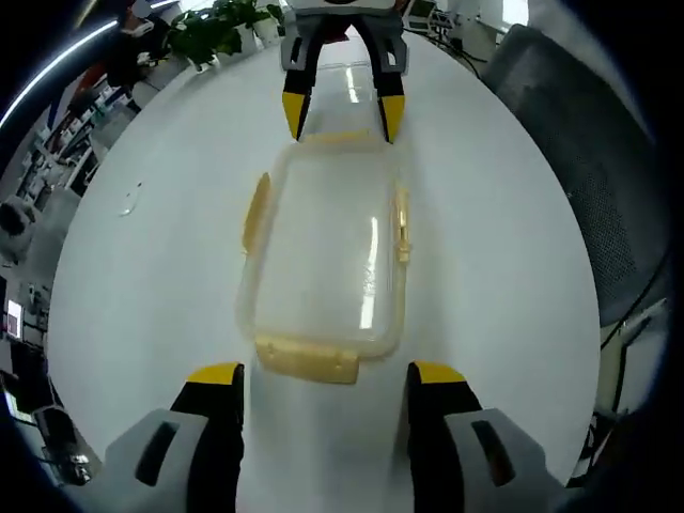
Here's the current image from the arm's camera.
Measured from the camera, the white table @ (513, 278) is 12.8 centimetres away.
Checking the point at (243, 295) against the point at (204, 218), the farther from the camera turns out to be the point at (204, 218).
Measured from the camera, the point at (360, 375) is 12.5 centimetres away.
